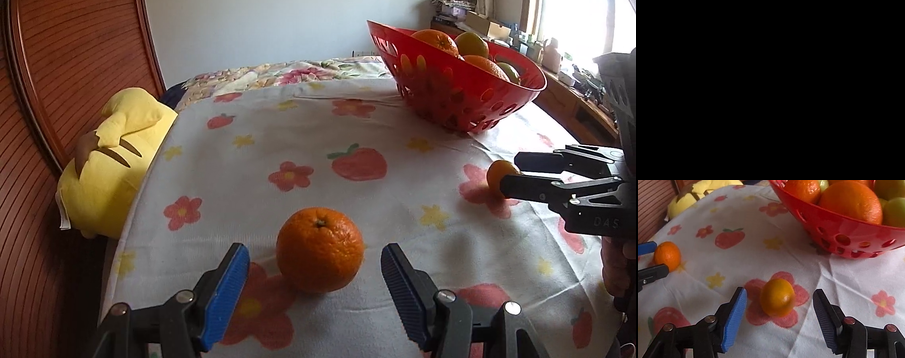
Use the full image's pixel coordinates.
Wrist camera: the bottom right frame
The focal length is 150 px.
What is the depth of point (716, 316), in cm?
7.8
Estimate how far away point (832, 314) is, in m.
0.081
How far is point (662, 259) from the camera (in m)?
0.155
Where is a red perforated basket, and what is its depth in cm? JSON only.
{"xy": [851, 234], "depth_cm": 10.5}
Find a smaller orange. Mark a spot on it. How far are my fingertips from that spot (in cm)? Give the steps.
Where the fingertips would meet: at (780, 292), depth ≈ 12.9 cm
Smaller orange: at (777, 297), depth ≈ 11.8 cm
Forward = object depth − fingertip depth = 11.8 − 12.9 = -1.1 cm
Right of the fingertips ≈ -0.3 cm
Down from the fingertips ≈ 0.0 cm
Straight-line distance = √(forward² + right² + down²) = √((-1.1)² + (-0.3)² + 0.0²) = 1.1 cm
